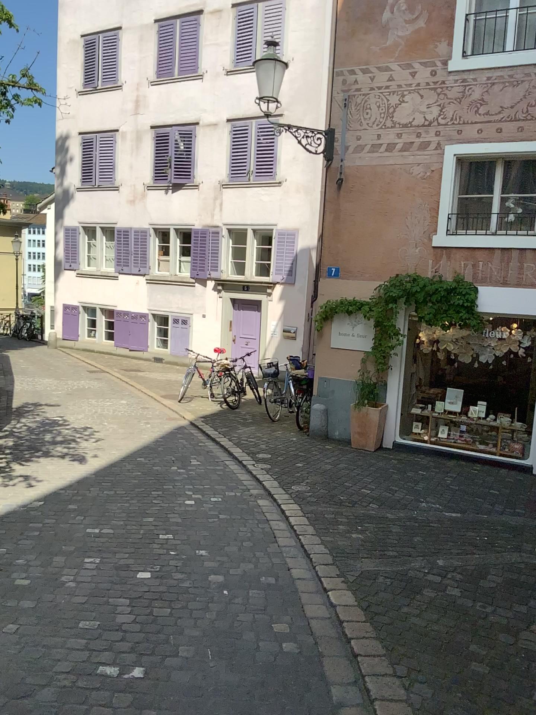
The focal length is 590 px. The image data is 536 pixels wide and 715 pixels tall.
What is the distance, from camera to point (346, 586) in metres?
3.67

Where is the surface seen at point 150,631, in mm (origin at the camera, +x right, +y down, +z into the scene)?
(-590, 1373, 2953)

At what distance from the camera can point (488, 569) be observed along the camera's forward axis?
13.1 ft

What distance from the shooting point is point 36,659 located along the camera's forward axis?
262 cm

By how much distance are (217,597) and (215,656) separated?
0.64 meters

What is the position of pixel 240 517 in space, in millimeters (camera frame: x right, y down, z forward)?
(-244, 1353, 4977)

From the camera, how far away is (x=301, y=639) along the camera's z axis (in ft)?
9.88

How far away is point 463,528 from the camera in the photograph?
484 centimetres

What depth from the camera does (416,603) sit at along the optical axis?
137 inches

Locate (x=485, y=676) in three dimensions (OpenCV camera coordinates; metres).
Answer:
(1.01, 1.49, 2.76)

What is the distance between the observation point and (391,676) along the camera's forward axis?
2.69 metres

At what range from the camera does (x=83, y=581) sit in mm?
3480

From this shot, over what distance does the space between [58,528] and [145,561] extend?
35.2 inches

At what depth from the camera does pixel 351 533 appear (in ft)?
15.3
